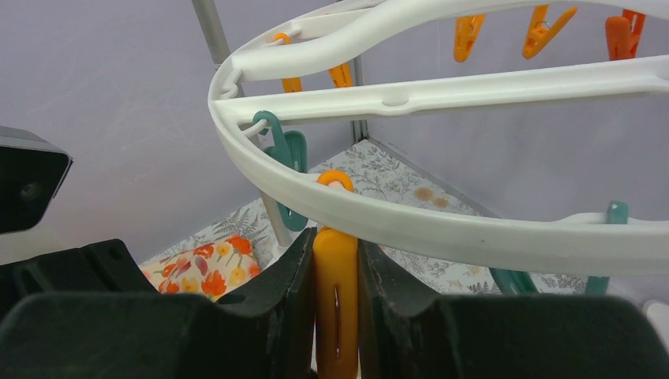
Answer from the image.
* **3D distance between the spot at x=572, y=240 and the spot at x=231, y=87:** 0.183 meters.
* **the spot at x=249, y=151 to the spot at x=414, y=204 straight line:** 0.596 meters.
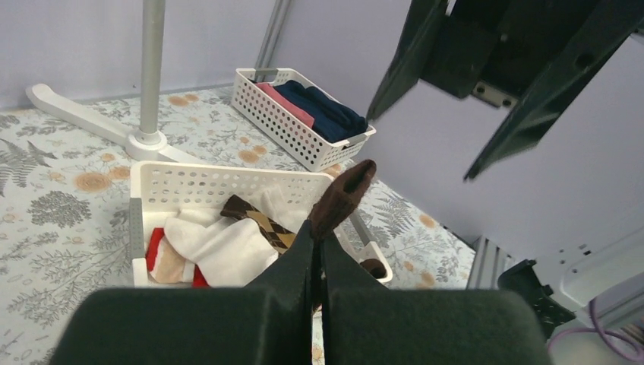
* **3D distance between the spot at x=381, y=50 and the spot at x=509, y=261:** 0.576 meters.
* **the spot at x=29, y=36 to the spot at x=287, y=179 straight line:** 0.422 meters.
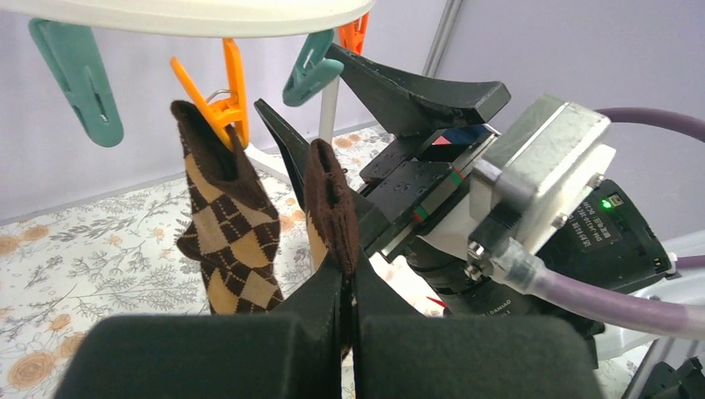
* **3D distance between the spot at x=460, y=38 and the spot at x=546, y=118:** 0.885 meters.
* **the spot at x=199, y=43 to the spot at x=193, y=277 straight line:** 0.356 meters.
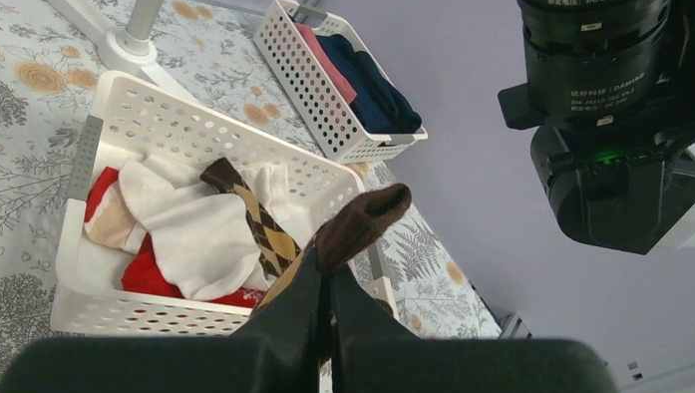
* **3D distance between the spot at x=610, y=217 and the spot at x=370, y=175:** 0.523 meters.
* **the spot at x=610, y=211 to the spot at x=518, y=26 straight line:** 0.592 meters.
